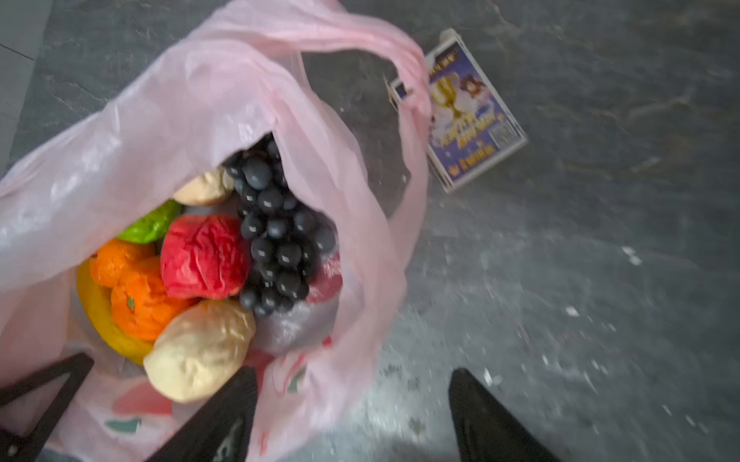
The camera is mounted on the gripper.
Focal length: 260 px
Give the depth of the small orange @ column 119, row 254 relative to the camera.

Somewhere near 0.228 m.

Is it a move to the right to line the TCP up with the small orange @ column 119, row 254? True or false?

false

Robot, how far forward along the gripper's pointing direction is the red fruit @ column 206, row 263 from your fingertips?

Around 0.103 m to go.

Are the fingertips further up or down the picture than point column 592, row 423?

The fingertips are further up in the picture.

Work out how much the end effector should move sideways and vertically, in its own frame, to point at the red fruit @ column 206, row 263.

Move the gripper 0.108 m left and 0.020 m down.

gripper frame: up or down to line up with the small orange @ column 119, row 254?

It's down in the gripper's frame.

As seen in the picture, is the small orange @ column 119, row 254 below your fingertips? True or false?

False.

